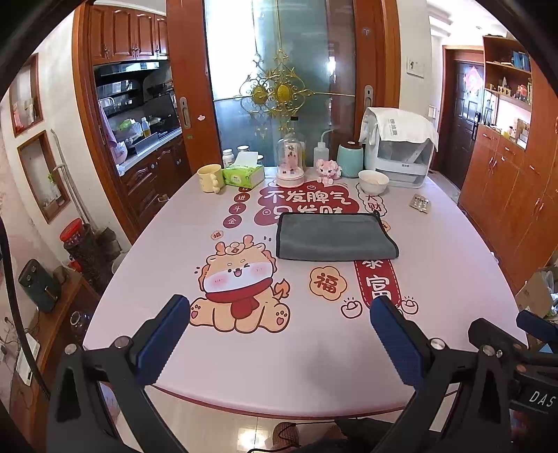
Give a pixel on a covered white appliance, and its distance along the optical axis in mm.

401,146, 643 millimetres

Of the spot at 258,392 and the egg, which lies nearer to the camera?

no egg in view

